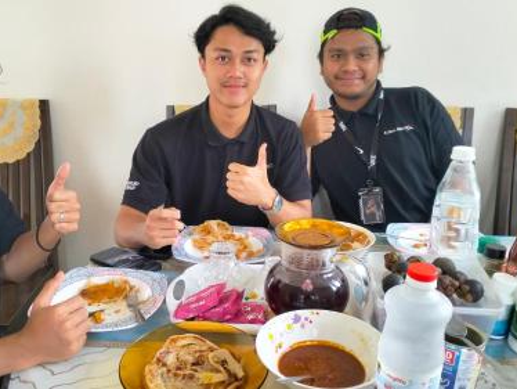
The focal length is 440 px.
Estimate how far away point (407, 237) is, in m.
1.36
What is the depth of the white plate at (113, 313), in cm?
109.0
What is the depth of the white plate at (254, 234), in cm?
134.7
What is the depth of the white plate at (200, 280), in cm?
107.8
